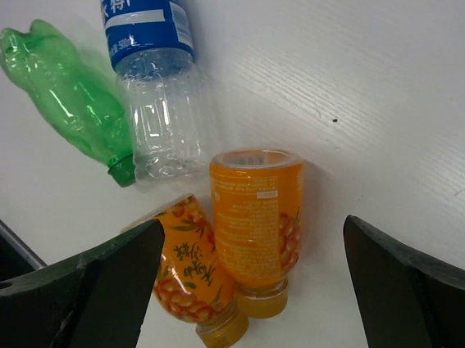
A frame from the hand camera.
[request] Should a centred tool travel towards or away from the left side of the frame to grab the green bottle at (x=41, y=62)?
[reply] towards
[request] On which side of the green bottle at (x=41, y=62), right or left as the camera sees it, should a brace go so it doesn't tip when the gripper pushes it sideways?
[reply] left
